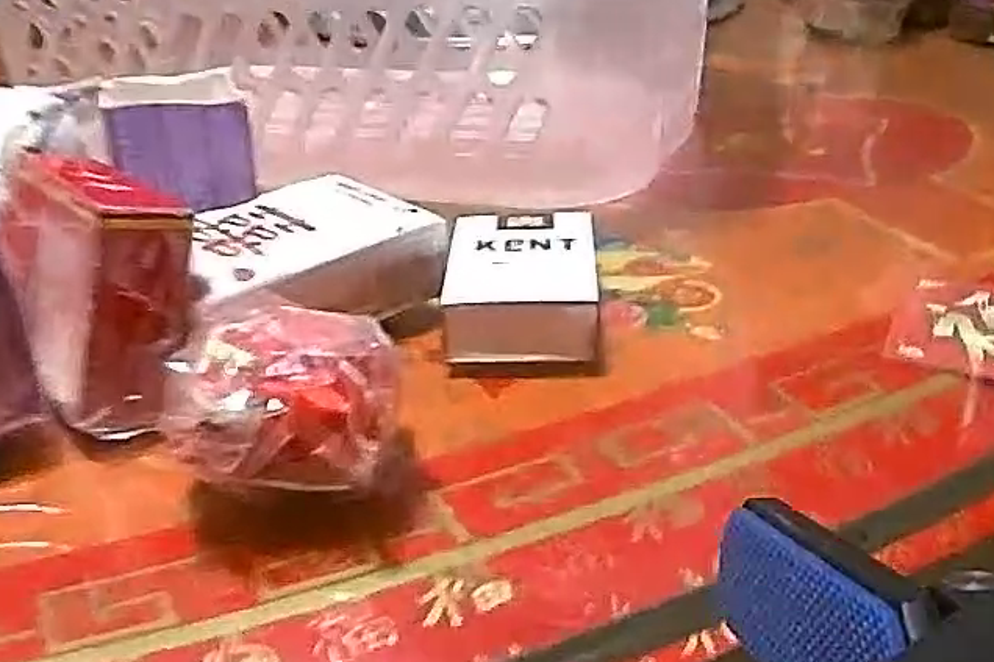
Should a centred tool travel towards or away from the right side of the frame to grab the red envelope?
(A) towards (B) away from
A

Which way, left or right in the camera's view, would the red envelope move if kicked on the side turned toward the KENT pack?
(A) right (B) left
A

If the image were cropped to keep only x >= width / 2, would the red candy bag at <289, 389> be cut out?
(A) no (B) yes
B

